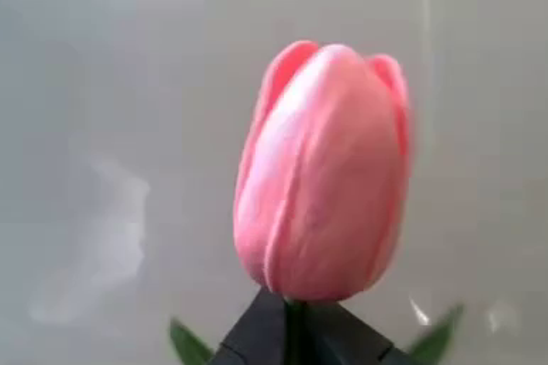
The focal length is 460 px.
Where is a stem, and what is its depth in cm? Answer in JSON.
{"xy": [296, 308], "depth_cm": 9.2}
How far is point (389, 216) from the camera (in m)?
0.083
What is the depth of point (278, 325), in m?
0.082
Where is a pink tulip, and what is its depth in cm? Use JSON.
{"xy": [327, 149], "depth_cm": 7.7}
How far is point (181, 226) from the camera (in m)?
0.219
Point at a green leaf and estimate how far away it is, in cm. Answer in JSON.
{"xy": [195, 351], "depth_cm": 20.8}
